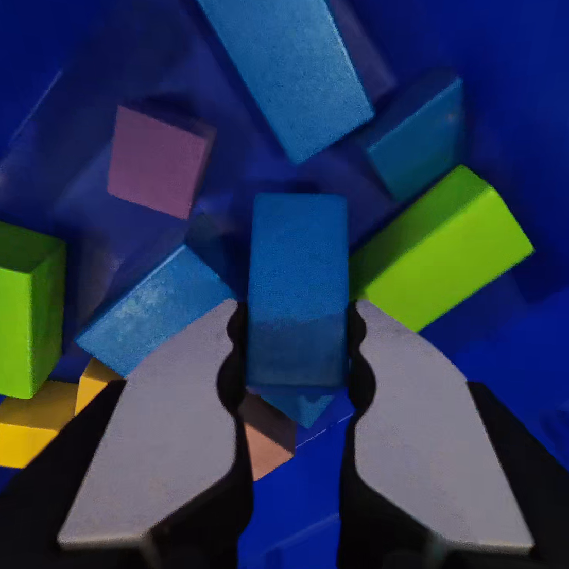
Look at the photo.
[request] Is it the surface at (363, 436) or the surface at (36, 82) that's farther from the camera?
[reply] The farther one is the surface at (36, 82).
[request] How do the surface at (392, 55) and the surface at (177, 533) compare, which is closer to the camera?
[reply] the surface at (177, 533)
[request] Say which is more distant from the camera: the surface at (385, 179) or the surface at (26, 440).
[reply] I'd go with the surface at (26, 440).
[request] Say whether the surface at (275, 57) is located less than 20cm from the camera that shot this. Answer yes or no.
[reply] yes
